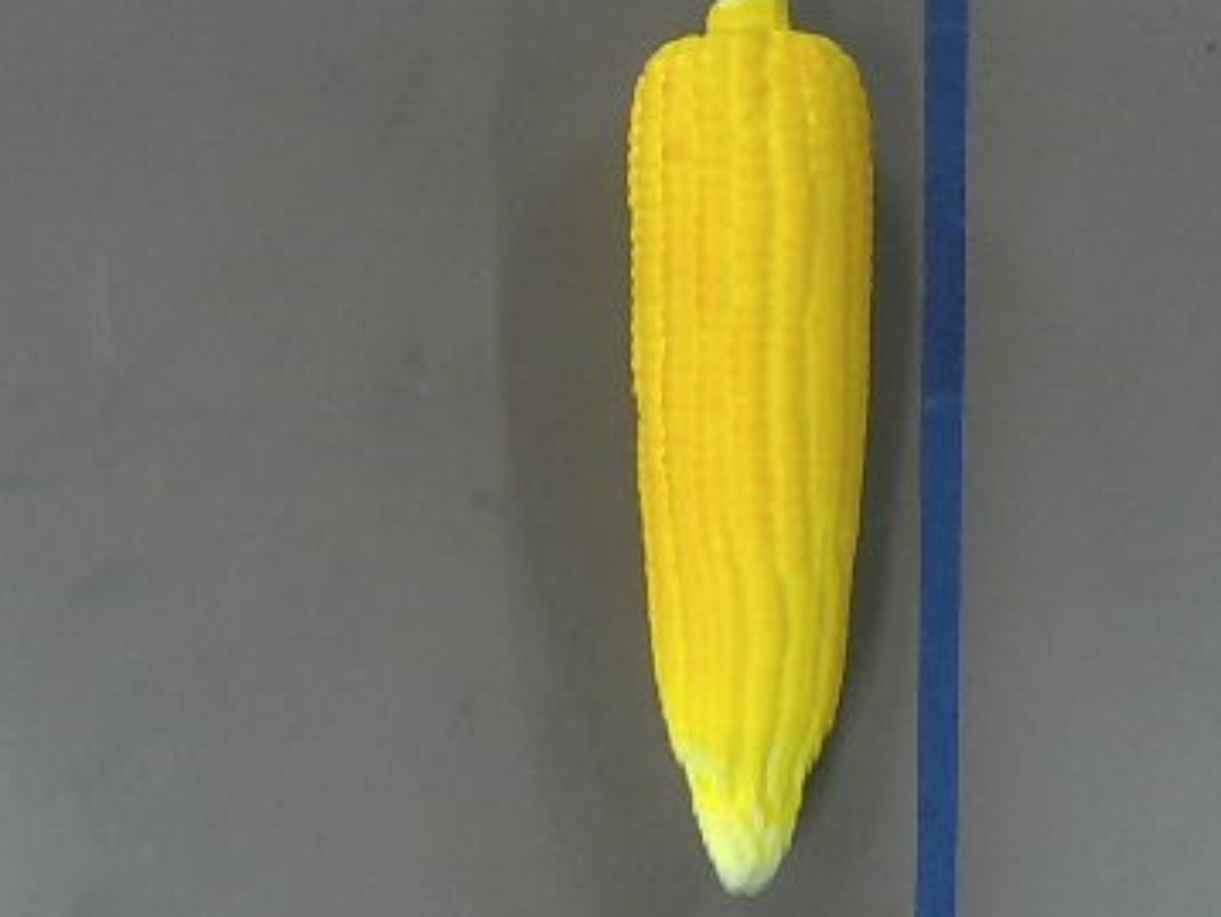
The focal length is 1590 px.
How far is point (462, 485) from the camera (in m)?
0.364
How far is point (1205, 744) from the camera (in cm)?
38.3
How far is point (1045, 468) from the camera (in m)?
0.372
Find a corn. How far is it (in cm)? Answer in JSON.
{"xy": [752, 110], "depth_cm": 31.4}
